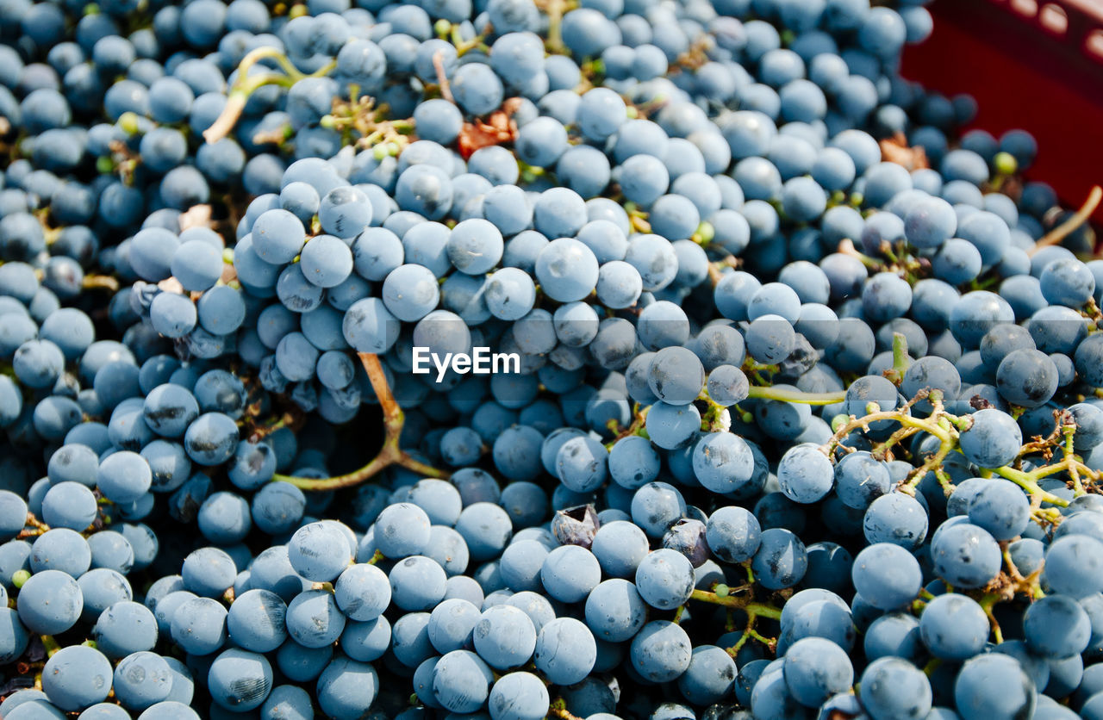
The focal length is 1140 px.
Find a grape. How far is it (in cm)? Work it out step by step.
Pixel: (993, 688)
Edge pixels: (954, 685), (1035, 692)
Span in pixels = √((1035 - 954)² + (692 - 685)²) = 81 px
True span ≈ 1.3 cm
Depth = focal length × true span / span in pixels = 1140 × 1.3 / 81 = 18.3 cm
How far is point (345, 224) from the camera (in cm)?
22.8
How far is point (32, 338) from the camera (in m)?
0.259
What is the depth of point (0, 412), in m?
0.253
